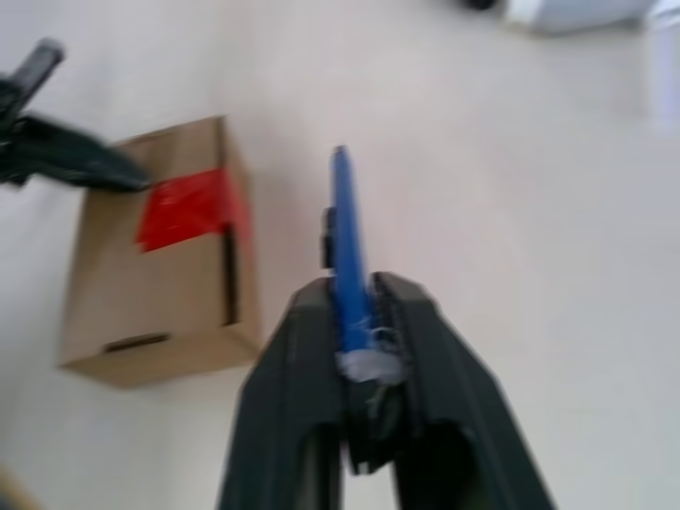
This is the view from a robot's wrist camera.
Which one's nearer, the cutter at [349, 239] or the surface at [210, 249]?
cutter at [349, 239]

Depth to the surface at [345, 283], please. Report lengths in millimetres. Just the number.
83

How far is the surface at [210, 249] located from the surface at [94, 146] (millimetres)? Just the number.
99

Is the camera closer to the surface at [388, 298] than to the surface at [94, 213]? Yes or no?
Yes

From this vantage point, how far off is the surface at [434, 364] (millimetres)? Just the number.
64

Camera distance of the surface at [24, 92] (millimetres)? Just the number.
226

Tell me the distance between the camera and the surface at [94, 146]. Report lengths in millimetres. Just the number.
241

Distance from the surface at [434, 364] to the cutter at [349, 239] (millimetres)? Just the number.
40

